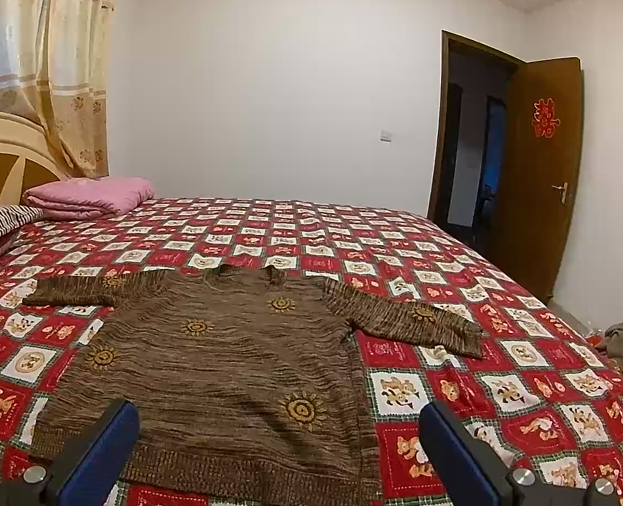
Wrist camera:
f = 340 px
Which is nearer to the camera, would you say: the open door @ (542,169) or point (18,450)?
point (18,450)

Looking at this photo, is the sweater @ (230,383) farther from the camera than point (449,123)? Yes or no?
no

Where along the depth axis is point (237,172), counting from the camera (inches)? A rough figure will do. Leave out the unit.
90

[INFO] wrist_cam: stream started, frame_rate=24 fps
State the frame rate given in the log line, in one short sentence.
The frame rate is 24 fps.

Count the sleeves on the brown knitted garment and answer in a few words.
Two sleeves.

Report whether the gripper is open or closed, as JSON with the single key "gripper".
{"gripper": "open"}

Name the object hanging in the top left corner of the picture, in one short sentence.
It is a curtain.

